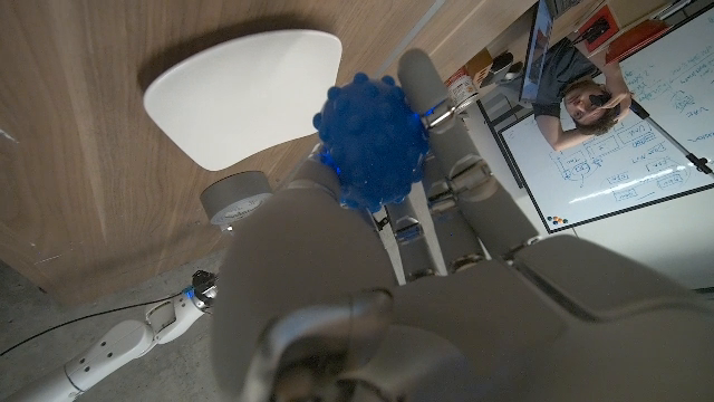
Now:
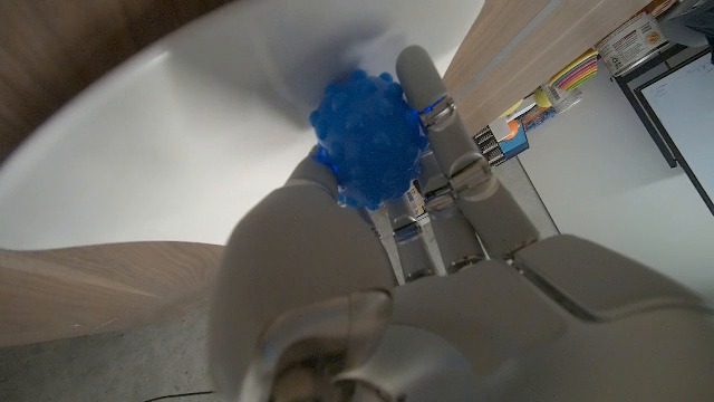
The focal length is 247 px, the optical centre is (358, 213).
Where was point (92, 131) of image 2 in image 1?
[200, 62]
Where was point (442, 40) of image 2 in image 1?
[330, 60]
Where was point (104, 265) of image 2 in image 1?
[113, 164]
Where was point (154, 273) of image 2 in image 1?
[127, 195]
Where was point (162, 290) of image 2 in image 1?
[114, 228]
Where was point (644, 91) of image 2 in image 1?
[503, 133]
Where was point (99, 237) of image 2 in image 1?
[161, 118]
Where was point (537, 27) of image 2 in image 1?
[388, 67]
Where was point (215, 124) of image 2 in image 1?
[233, 73]
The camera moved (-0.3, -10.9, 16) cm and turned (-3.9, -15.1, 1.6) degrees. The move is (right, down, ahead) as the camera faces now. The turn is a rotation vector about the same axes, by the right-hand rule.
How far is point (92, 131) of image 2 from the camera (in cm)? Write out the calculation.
In image 1: (200, 62)
Lens distortion: small, but non-square pixels can throw off triangulation
Estimated depth ~ 7.1 cm
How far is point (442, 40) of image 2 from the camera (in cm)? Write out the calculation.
In image 1: (330, 60)
Lens distortion: small, but non-square pixels can throw off triangulation
Estimated depth ~ 12.3 cm
